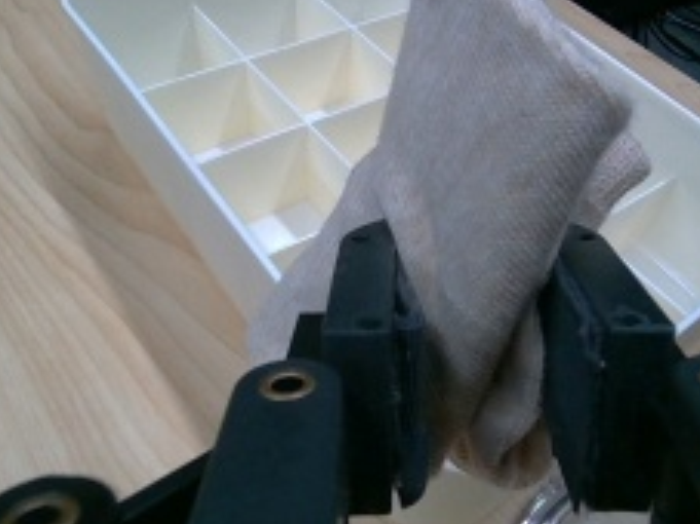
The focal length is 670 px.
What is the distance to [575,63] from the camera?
7.2 centimetres

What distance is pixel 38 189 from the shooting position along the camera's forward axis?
336 mm

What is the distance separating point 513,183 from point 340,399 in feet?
0.108

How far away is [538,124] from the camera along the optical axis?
76 millimetres

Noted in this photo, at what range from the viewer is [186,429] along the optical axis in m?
0.262

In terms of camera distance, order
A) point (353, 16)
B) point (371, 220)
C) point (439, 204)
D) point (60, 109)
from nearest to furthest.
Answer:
1. point (439, 204)
2. point (371, 220)
3. point (60, 109)
4. point (353, 16)

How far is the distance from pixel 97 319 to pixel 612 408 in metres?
0.256

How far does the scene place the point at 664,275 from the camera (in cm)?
31.7

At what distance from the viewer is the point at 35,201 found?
332mm

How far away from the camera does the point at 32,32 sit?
41.9 centimetres

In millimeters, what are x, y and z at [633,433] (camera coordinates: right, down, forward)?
(32, 19, 73)

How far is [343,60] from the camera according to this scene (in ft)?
1.214

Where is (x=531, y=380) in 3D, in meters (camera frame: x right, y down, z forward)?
(0.025, 0.016, 0.090)

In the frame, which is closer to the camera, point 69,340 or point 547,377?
point 547,377

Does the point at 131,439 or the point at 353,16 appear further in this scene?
the point at 353,16

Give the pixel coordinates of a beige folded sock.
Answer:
(498, 167)

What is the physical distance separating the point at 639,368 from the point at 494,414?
0.027 meters

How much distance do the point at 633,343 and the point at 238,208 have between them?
0.857ft
